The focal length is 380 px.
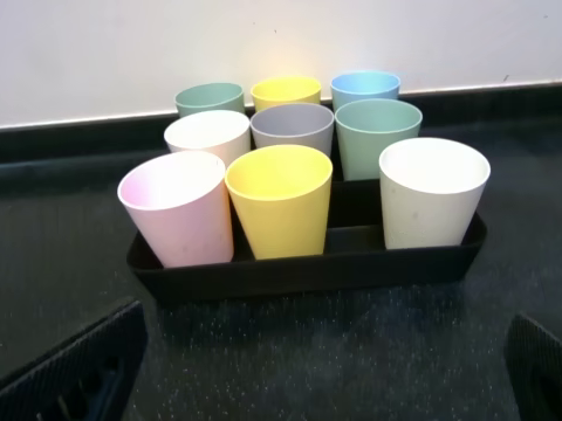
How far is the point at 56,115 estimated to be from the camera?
1.607 ft

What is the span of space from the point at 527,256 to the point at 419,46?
0.894 feet

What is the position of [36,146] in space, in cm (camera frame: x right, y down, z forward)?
(-32.1, -8.4, 52.0)

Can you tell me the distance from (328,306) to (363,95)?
218 millimetres

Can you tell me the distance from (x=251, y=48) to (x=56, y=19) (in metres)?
0.21

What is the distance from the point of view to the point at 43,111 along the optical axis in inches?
19.19

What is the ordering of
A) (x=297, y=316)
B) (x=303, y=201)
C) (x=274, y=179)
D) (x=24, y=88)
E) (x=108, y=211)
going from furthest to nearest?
(x=24, y=88), (x=108, y=211), (x=274, y=179), (x=297, y=316), (x=303, y=201)

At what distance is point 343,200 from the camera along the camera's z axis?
0.32 m

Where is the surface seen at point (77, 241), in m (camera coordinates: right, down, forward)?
(-0.195, 0.030, 0.378)

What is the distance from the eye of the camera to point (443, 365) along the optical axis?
0.23m

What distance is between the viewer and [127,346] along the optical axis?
9.1 centimetres

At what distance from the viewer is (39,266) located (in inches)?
13.94

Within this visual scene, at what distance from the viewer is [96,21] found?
425mm

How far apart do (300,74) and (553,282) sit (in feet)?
1.10

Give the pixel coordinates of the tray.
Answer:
[303,268]

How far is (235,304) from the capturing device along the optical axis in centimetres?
28.9

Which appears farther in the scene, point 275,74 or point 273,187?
point 275,74
